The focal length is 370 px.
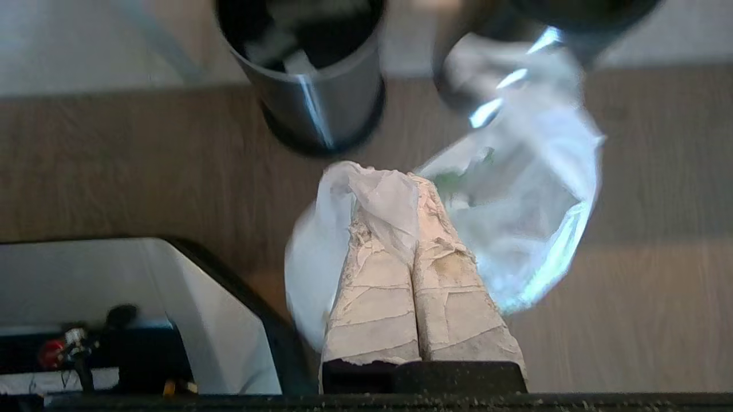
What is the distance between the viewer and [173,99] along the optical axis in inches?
27.58

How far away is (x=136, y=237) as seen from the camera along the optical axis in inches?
17.06

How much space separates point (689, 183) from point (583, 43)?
1.709 ft

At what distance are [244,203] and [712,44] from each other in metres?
1.012

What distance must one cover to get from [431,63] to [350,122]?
255mm

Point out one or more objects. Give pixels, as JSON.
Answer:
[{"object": "trash bag", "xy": [521, 229]}]

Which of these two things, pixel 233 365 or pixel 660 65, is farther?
pixel 660 65

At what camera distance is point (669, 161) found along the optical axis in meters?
0.741

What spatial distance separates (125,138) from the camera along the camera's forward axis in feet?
2.261

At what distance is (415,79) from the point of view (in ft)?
2.377

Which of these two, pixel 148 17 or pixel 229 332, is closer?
pixel 229 332

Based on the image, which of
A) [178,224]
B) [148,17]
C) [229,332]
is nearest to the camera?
[229,332]

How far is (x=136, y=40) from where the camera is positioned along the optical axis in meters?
0.712

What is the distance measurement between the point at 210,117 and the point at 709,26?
1.042 metres

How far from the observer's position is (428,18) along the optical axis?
0.738 meters

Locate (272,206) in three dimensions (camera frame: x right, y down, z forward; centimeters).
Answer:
(-17.4, -0.3, 68.7)

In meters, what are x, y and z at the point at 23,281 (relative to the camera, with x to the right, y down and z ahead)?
(-0.398, 0.085, 0.427)

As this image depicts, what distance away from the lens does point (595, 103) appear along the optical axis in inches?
29.20
